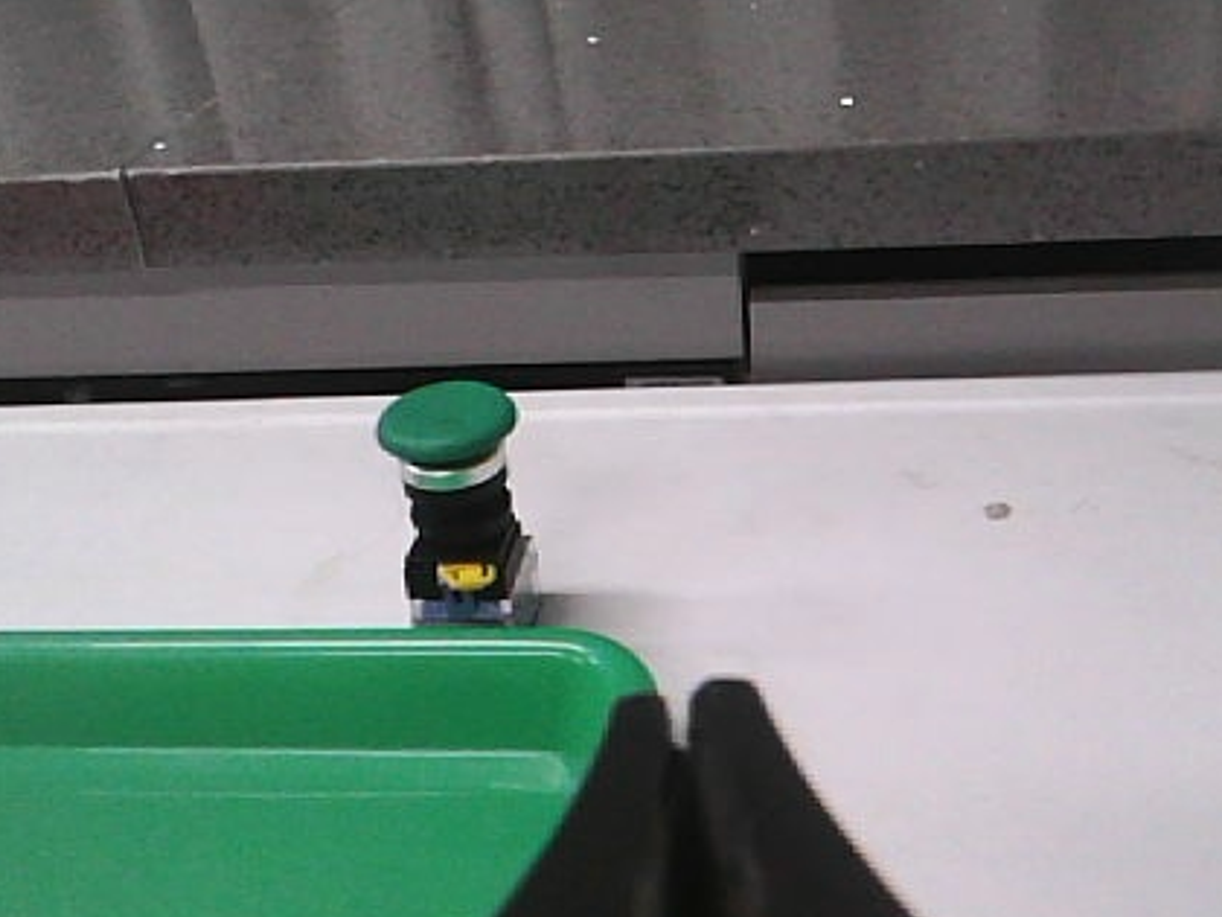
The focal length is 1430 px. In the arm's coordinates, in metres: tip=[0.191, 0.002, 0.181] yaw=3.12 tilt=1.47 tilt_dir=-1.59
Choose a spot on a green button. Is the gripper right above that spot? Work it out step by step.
Green button: at (458, 499)
Going straight down, the gripper lands: below the picture
Error right in the picture ≈ -0.070 m
Error up in the picture ≈ 0.245 m
Picture right, in the arm's axes = (cos(yaw), sin(yaw)) = (cos(3.12), sin(3.12)) = (-1.000, 0.022)
Picture up, in the arm's axes = (-sin(yaw), cos(yaw)) = (-0.022, -1.000)
Move = error right × picture right + error up × picture up = -0.070 × (-1.000, 0.022) + 0.245 × (-0.022, -1.000) = (0.065, -0.247) m
Target = tip + move = (0.191, 0.002) + (0.065, -0.247) = (0.256, -0.245) m
Distance to move = √(0.065² + (-0.247)²) = 0.255 m
Lined up (within 0.02 m)? 0.255 ≥ 0.02, so no
